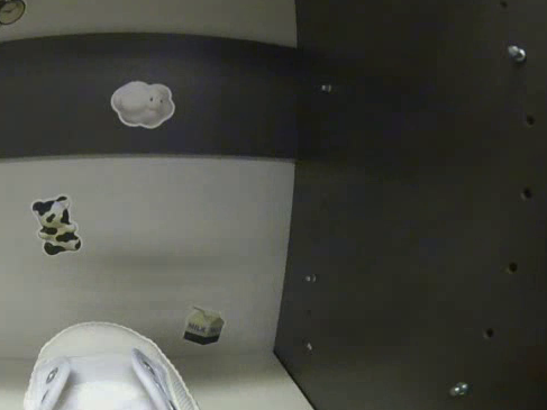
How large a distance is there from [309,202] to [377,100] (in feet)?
0.373

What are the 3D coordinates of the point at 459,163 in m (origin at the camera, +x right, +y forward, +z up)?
(0.085, 0.146, 0.024)

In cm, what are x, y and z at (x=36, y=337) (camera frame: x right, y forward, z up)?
(-20.3, 24.1, -12.9)

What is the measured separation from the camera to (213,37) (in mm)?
250

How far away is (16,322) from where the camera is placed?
0.755 feet

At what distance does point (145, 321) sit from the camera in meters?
0.278

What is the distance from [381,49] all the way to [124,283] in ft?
0.879

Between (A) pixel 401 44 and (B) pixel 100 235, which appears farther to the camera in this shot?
(B) pixel 100 235

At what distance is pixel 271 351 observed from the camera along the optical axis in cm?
34.1

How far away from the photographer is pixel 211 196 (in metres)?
0.275

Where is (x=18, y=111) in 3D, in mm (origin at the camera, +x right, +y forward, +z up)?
(-176, 204, 86)

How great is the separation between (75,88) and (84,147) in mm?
52

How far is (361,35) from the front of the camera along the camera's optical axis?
20.9 centimetres

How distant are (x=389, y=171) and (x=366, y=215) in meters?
0.036

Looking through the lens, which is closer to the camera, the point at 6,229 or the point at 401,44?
the point at 401,44

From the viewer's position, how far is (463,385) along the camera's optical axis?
125mm

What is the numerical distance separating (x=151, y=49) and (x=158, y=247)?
17.5cm

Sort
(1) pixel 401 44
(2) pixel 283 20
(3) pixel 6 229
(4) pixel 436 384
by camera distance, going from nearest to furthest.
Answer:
(4) pixel 436 384
(1) pixel 401 44
(3) pixel 6 229
(2) pixel 283 20

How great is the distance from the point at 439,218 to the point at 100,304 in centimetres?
25.7

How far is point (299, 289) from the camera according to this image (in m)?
0.297

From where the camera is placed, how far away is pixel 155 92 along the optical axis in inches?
9.55

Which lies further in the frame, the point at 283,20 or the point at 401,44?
the point at 283,20

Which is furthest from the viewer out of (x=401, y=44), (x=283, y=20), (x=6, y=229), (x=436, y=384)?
(x=283, y=20)
